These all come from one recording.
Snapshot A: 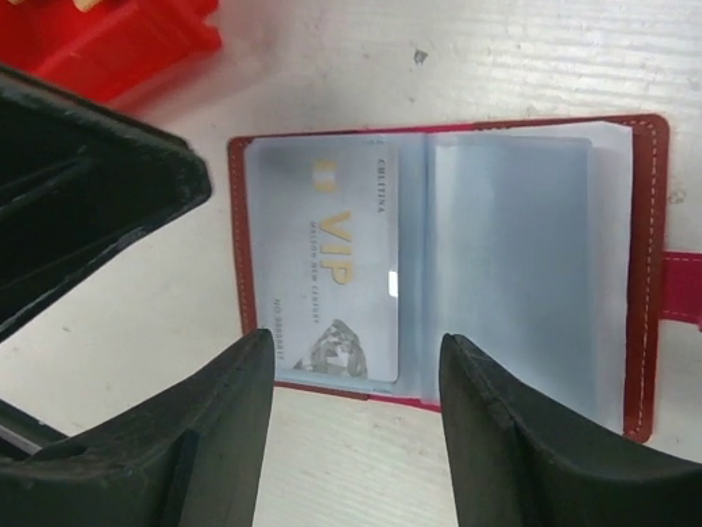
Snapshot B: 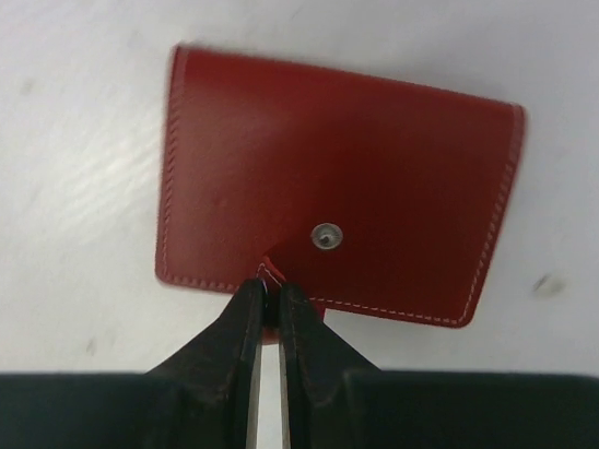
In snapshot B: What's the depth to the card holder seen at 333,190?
About 13.9cm.
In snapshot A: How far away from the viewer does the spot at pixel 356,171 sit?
About 21.2cm.
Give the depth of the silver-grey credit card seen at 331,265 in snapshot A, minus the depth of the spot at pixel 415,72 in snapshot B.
7.5cm.
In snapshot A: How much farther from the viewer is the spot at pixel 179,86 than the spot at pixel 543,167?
About 6.1cm.
